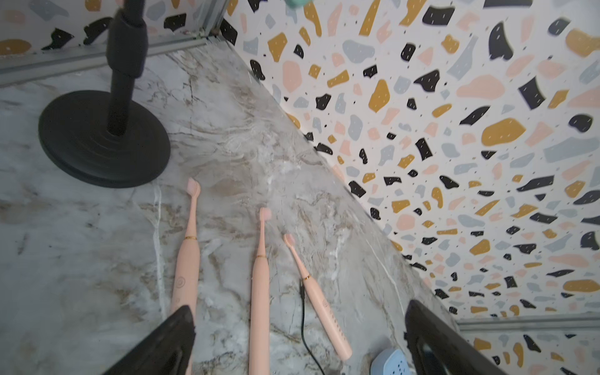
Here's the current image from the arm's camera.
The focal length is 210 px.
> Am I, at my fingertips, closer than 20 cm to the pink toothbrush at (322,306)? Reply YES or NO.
NO.
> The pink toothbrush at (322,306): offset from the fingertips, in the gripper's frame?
4.2 cm to the right, 21.7 cm down and 16.6 cm forward.
